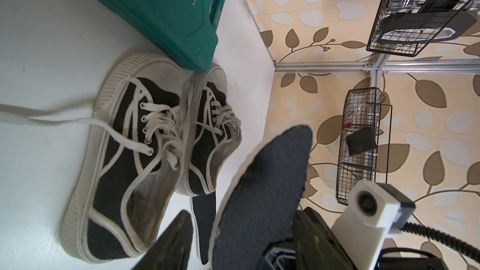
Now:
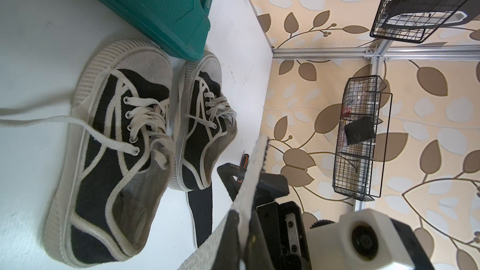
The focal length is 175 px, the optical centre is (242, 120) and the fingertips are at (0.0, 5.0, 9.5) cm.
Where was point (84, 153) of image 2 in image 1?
[104, 152]
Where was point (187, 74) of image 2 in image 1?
[196, 84]
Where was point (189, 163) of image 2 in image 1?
[196, 167]
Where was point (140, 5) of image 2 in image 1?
[158, 22]
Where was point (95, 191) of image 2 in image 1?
[112, 187]
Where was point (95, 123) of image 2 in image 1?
[115, 125]
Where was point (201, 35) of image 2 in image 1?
[210, 49]
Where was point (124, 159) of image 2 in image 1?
[139, 159]
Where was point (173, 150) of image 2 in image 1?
[183, 152]
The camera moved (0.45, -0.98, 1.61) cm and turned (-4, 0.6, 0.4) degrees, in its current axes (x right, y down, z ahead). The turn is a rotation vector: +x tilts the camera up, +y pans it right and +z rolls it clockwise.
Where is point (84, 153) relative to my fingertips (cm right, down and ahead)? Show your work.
Match in image 1: (104, 152)
Lens distortion: small
Without the rotation = (104, 152) rotated by (4, -0.6, -0.4) degrees = (103, 141)
Disparity in x = 103 - 84 = 19 px
Pixels from centre = 103 - 242 = -139 px
Depth = (focal length · move right - pixels from centre · move ahead) / disparity = (175 · 0.45 - (-139) · 1.61) / 19 = (78.75 - (-223.79)) / 19 = 302.54 / 19 = 15.9 cm
Right of the camera ≈ -14.4 cm
Down from the camera ≈ 2.8 cm
From the fingertips = (right, down, depth) - fingertips = (-14.4, 2.8, 15.9) - (0.0, 5.0, 9.5) = (-14.4, -2.2, 6.4) cm
Between the fingers? no
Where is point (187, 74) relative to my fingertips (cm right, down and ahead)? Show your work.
Match in image 1: (196, 84)
Lens distortion: small
Without the rotation = (196, 84) rotated by (4, -0.6, -0.4) degrees = (193, 71)
Disparity in x = 193 - 187 = 6 px, too small to triangulate
Depth ≈ 29.5 cm
Right of the camera ≈ -9.3 cm
Down from the camera ≈ -7.2 cm
From the fingertips = (right, down, depth) - fingertips = (-9.3, -7.2, 29.5) - (0.0, 5.0, 9.5) = (-9.3, -12.2, 20.0) cm
Between the fingers? no
